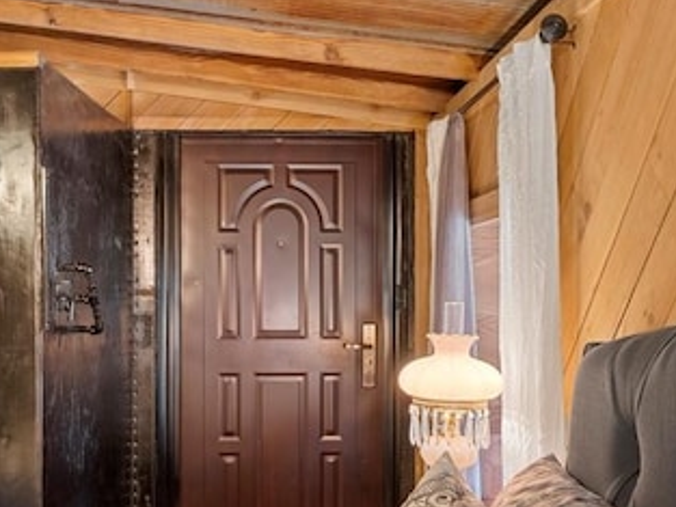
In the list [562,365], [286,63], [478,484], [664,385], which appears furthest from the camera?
[286,63]

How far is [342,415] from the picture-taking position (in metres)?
3.39

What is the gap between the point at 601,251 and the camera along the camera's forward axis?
1812mm

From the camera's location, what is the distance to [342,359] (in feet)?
11.2

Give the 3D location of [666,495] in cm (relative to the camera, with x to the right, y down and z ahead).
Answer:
(44, 33, 107)

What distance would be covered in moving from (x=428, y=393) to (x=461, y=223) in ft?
2.61

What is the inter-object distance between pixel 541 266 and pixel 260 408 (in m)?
1.78

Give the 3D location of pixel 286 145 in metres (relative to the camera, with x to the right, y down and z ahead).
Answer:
(-0.24, -0.47, 3.42)

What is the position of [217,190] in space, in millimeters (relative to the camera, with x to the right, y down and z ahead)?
(-538, -273, 3367)

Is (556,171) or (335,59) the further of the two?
(335,59)

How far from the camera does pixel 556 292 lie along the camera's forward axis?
1.87 metres

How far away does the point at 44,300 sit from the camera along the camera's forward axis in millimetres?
2077

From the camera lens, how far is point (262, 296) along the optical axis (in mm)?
3370

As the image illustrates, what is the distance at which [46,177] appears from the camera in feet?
6.95

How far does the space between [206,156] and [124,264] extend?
24.0 inches

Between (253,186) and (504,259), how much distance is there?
158 centimetres

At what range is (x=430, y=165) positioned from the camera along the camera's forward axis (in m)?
3.10

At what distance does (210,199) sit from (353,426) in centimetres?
118

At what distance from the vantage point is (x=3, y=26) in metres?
2.87

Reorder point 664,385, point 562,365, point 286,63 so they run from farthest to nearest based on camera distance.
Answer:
point 286,63, point 562,365, point 664,385

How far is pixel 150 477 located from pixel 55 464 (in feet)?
3.70

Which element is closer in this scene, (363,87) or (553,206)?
(553,206)

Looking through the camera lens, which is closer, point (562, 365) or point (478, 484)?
point (562, 365)
